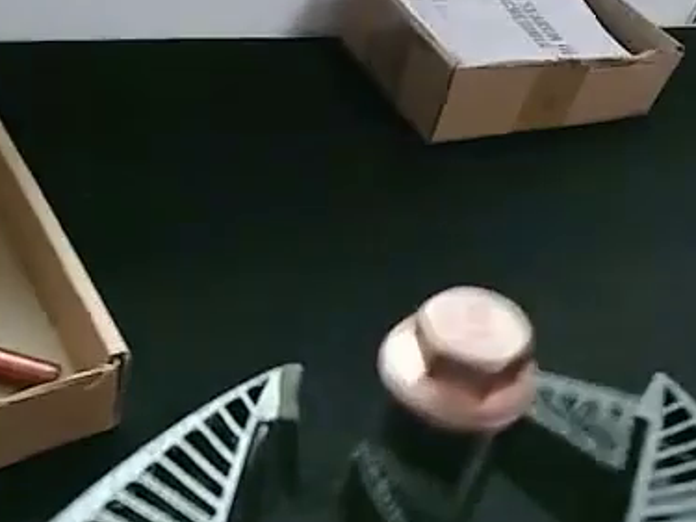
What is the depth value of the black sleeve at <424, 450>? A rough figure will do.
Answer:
Roughly 4 in from the viewpoint.
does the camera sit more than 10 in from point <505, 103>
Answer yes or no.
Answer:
Yes
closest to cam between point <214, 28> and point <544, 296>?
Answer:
That would be point <544, 296>.
